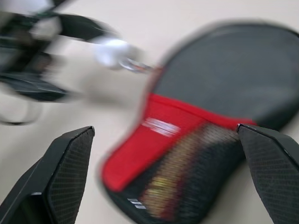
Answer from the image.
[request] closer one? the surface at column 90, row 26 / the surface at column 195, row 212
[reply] surface at column 195, row 212
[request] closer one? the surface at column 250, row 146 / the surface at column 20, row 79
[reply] surface at column 250, row 146
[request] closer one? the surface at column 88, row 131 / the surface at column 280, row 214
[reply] surface at column 280, row 214
